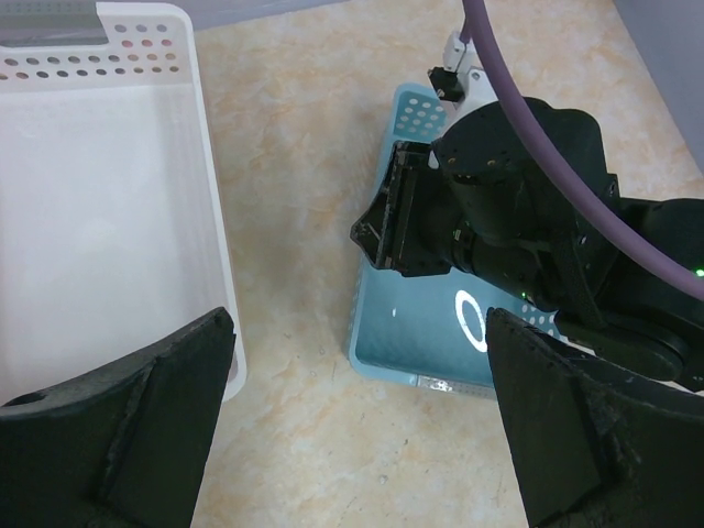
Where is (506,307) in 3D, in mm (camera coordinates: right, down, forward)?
(175, 50, 503)

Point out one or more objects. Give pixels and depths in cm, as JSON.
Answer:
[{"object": "white basket", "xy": [99, 219], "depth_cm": 35.1}]

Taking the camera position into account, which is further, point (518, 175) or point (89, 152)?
point (89, 152)

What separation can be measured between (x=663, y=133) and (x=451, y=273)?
1.319ft

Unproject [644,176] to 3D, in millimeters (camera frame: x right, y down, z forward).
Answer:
(395, -122, 587)

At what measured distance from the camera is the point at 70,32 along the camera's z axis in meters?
0.321

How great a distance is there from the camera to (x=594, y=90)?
1.961 ft

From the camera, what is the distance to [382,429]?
0.448 meters

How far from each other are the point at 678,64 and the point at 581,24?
0.150 meters

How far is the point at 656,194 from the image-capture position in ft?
1.919

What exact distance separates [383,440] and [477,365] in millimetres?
134

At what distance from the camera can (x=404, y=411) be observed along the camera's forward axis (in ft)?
1.496

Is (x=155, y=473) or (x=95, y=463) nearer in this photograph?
(x=95, y=463)

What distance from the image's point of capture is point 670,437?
0.197 ft

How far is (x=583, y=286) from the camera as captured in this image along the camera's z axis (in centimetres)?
19.7

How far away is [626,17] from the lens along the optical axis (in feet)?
2.102

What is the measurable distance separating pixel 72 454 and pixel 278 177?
43.1 centimetres

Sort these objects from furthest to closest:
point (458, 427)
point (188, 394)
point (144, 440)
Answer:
point (458, 427), point (188, 394), point (144, 440)
